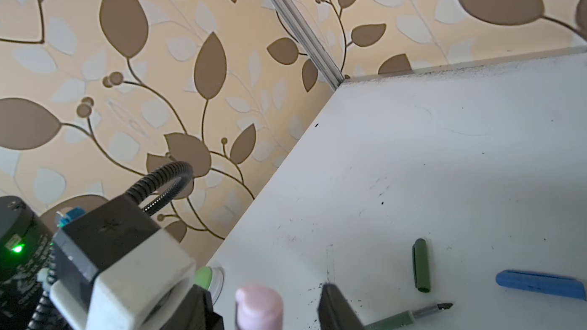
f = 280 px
Tallying items from right to left across the image, does the pale pink tube-shaped pen cap at pixel (259,302) get tallied before the dark green pen at pixel (402,320)? Return JSON.
=> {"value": "no"}
To group a napkin with the dark green pen at pixel (402,320), which side of the photo, right or left, should it be placed on? Return JSON.
=> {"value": "right"}
Is the sign of range_to(the dark green pen at pixel (402,320)) minus range_to(the pale pink tube-shaped pen cap at pixel (259,302)) positive or negative? Return JSON.
=> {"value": "positive"}
Someone says the dark green pen at pixel (402,320) is farther from the camera than the pale pink tube-shaped pen cap at pixel (259,302). Are they right? Return JSON.
=> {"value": "yes"}
